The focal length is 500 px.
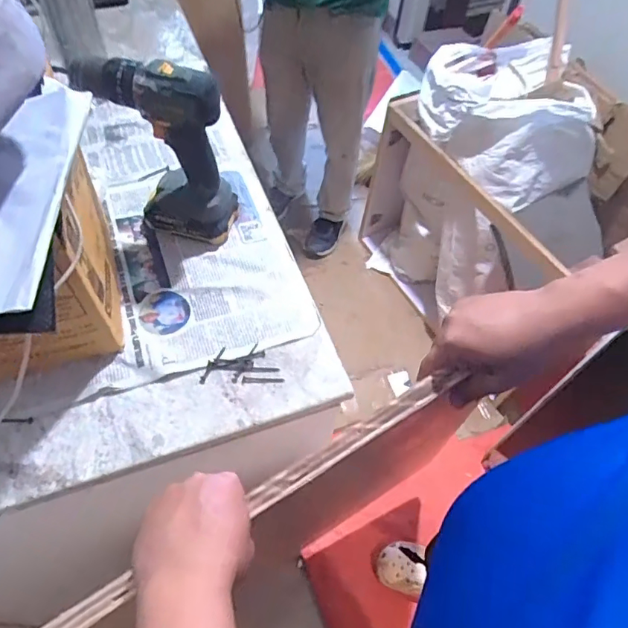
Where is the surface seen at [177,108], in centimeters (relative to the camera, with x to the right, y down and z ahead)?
(-14.4, -21.7, 52.8)

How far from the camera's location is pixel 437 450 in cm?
135.6

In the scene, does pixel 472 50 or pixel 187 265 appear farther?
pixel 472 50

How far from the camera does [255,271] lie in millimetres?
657

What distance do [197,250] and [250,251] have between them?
70 millimetres

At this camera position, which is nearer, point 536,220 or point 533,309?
point 533,309

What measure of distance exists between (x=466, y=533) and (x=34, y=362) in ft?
1.494

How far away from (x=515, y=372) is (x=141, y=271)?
0.461 m

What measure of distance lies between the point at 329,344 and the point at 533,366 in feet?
0.782

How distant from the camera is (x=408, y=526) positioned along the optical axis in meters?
1.334

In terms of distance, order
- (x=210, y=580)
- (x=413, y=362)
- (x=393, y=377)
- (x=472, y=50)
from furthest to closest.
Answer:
(x=413, y=362), (x=393, y=377), (x=472, y=50), (x=210, y=580)

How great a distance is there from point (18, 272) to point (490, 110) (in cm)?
107.6

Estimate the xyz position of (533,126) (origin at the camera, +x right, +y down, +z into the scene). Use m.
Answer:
(0.495, -0.423, 1.130)

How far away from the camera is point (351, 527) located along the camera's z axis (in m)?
1.329

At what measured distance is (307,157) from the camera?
2.067m

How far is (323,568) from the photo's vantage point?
1.282 meters

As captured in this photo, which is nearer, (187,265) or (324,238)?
(187,265)

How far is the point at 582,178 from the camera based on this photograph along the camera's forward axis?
1348 millimetres

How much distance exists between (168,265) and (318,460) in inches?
13.31

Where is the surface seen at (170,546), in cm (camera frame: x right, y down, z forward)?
(-9.9, 16.1, 34.7)

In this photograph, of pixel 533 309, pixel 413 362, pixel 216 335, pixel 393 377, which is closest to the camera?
pixel 533 309

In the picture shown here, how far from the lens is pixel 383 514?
1343 mm

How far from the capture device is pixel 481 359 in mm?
449
